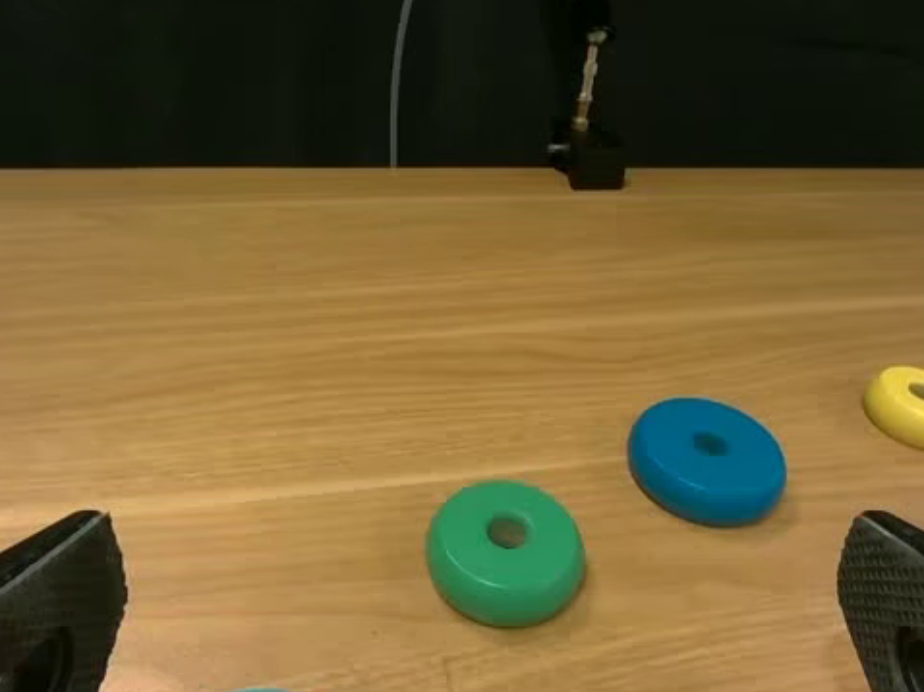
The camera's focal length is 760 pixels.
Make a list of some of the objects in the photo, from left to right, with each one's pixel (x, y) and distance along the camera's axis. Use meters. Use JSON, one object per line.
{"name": "green ring", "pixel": [491, 584], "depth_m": 0.253}
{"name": "dark blue ring", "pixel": [704, 461], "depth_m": 0.316}

